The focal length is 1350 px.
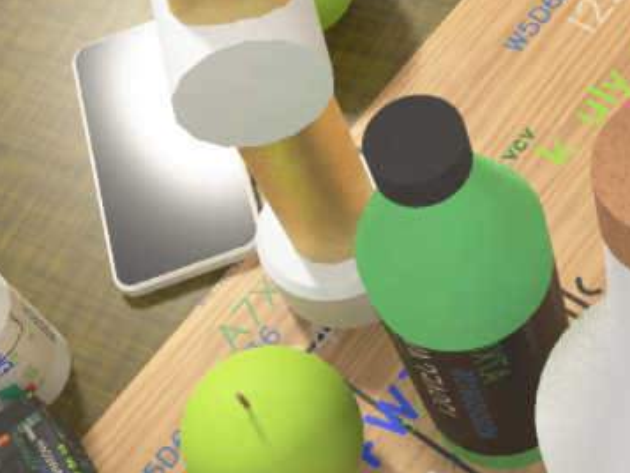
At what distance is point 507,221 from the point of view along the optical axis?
15.93 inches

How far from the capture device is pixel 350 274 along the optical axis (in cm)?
54.6

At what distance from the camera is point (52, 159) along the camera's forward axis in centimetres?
66.2

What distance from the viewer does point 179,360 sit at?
588 millimetres

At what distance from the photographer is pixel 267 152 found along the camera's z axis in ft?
1.575

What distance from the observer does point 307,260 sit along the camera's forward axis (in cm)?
55.4

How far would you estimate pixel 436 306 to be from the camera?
16.14 inches
